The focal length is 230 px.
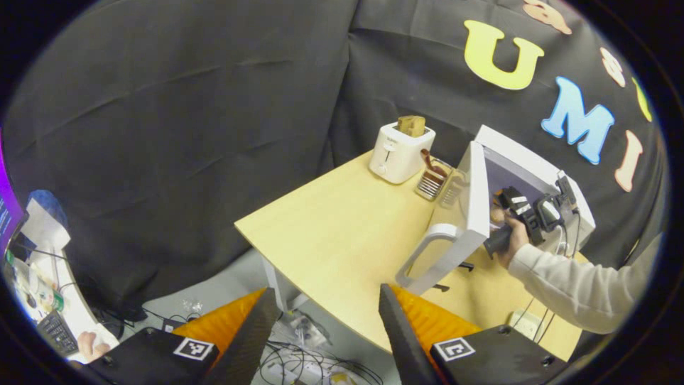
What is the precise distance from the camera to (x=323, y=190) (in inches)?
24.85

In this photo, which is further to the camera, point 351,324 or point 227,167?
point 227,167

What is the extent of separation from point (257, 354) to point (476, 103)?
107.7 centimetres

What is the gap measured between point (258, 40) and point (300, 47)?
185 mm

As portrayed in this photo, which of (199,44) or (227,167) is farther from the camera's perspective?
(227,167)

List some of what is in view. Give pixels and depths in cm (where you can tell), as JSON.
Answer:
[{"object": "microwave oven", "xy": [538, 170]}, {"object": "door handle", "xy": [424, 256]}, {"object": "bench", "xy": [334, 241], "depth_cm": 49.7}, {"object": "sleeve", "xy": [573, 288]}]

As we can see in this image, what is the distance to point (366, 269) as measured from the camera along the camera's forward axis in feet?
1.484

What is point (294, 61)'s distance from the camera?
708mm

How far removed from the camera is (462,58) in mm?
689

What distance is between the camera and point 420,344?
0.240ft

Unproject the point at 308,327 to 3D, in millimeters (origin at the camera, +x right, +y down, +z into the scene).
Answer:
(-155, 758, 924)

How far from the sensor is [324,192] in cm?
63.0

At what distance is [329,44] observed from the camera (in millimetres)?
766

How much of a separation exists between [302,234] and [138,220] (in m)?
0.598

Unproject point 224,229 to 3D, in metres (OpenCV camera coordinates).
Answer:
(-0.516, 0.182, 0.887)

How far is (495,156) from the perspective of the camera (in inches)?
18.72

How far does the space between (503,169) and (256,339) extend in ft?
2.058

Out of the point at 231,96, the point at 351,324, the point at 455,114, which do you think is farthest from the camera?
the point at 455,114
